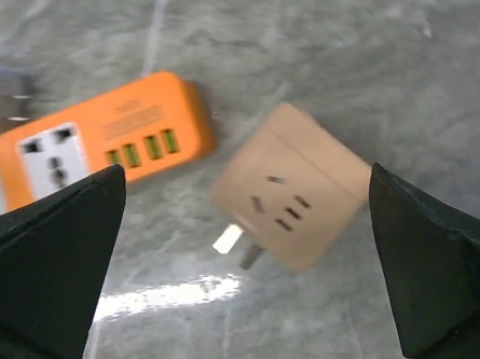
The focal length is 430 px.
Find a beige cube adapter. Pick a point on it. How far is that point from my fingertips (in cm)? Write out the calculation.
Where the fingertips would meet: pixel (243, 178), depth ≈ 14.9 cm
Beige cube adapter: pixel (291, 185), depth ≈ 18.3 cm
Ahead = object depth - fingertip depth = 18.3 - 14.9 = 3.4 cm
Right of the fingertips ≈ 1.9 cm
Down from the fingertips ≈ 0.7 cm
Straight-line distance = √(ahead² + right² + down²) = √(3.4² + 1.9² + 0.7²) = 4.0 cm
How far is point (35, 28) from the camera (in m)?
0.262
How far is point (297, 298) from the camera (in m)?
0.236
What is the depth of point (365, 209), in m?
0.235
